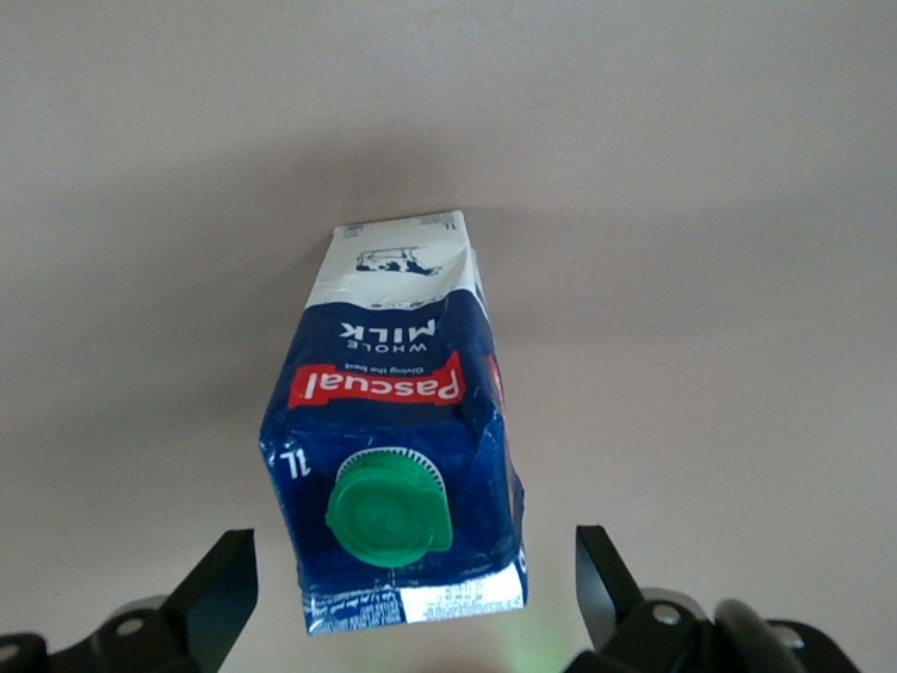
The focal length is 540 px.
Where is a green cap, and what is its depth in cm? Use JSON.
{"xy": [390, 516], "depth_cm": 14.6}
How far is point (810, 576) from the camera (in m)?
0.487
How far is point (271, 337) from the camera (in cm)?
34.4
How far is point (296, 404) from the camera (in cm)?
16.2
